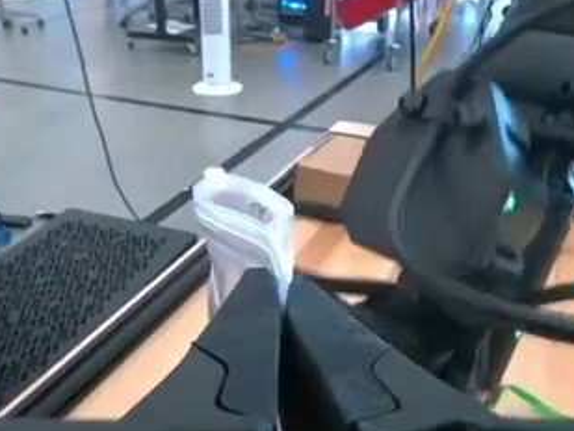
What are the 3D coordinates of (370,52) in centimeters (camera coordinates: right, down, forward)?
(54.3, -108.2, 405.5)

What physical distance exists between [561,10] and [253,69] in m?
3.810

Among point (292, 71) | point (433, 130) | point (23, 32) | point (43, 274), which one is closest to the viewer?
point (433, 130)

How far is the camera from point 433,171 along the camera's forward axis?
23.8cm

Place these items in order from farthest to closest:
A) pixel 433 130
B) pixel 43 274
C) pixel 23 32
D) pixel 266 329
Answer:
pixel 23 32 > pixel 43 274 > pixel 433 130 > pixel 266 329

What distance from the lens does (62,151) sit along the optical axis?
2.738 m

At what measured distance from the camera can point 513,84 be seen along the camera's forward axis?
276mm

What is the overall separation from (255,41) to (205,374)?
4.521 metres

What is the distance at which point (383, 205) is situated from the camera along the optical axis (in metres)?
0.241

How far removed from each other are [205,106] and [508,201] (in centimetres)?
317.0

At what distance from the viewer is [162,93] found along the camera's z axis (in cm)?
350.0

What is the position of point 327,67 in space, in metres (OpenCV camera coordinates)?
(0.258, -0.976, 4.001)

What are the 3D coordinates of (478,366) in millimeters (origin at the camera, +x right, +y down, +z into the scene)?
(81, 65, 272)

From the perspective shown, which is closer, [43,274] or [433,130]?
[433,130]

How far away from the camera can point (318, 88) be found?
3.581 metres

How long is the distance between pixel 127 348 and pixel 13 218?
6.125 feet

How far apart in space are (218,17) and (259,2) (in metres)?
1.149

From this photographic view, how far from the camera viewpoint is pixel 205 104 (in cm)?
332.4

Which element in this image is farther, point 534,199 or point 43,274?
point 43,274

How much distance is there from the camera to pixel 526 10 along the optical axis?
0.946 ft

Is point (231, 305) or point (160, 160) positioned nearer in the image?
point (231, 305)

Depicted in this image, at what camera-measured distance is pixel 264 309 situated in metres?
0.086

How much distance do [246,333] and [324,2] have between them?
4.253 metres
